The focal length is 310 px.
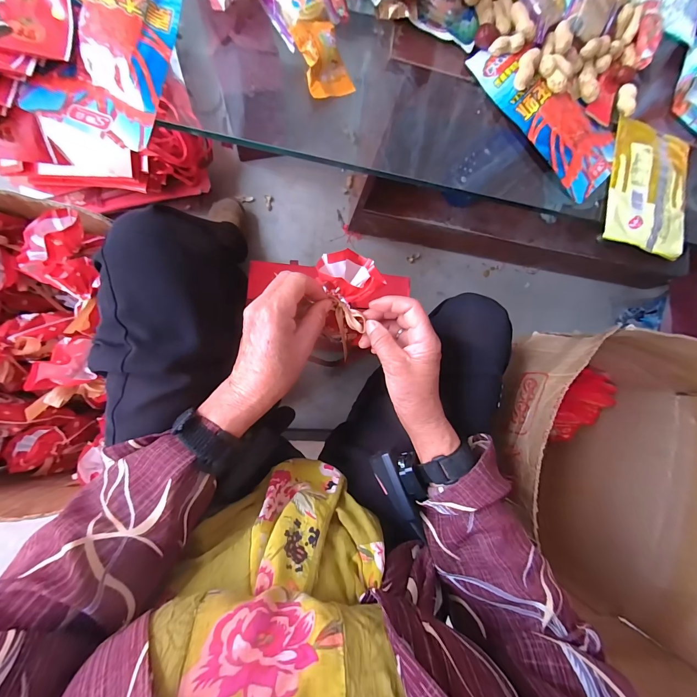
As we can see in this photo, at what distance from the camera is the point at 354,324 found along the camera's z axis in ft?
1.082

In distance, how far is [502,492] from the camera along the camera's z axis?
29.4 centimetres

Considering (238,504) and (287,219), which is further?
(287,219)

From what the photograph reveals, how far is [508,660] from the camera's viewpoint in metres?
0.237

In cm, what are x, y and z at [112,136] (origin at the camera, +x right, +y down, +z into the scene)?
(-20.5, -18.5, 27.1)

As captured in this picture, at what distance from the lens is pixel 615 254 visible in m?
0.741

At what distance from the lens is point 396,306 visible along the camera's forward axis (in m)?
0.316

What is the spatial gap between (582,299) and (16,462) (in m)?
1.250

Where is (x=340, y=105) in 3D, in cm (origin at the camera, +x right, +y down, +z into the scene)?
(-2.0, -61.8, 79.1)

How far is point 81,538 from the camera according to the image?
0.709ft

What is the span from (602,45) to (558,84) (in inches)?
3.02

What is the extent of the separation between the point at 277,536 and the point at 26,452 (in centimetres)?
49.9

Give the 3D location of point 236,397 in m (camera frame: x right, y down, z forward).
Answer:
(-0.099, 0.043, 0.275)

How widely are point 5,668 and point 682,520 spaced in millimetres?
839

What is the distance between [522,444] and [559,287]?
0.603 m

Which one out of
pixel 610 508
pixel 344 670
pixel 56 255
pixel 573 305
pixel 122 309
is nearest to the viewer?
pixel 344 670

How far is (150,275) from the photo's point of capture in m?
0.263

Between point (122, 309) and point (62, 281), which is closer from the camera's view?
point (122, 309)

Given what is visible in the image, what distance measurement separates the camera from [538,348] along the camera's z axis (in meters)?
0.516

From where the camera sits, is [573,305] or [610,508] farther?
[573,305]

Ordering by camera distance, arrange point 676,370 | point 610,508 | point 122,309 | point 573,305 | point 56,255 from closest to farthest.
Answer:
point 122,309 < point 56,255 < point 676,370 < point 610,508 < point 573,305

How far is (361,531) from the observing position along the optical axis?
0.303 m

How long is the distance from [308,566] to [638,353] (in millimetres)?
647
